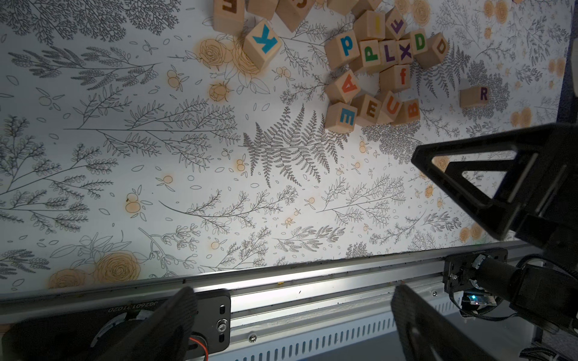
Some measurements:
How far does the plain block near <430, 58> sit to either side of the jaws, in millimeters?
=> 216 mm to the right
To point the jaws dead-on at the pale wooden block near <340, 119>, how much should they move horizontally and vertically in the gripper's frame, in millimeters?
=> 62 mm to the right; 35 mm up
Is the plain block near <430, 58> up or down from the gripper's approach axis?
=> up
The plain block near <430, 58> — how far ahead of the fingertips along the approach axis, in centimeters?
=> 29.8 cm
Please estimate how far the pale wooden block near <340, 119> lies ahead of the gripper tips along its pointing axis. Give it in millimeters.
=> 201 mm
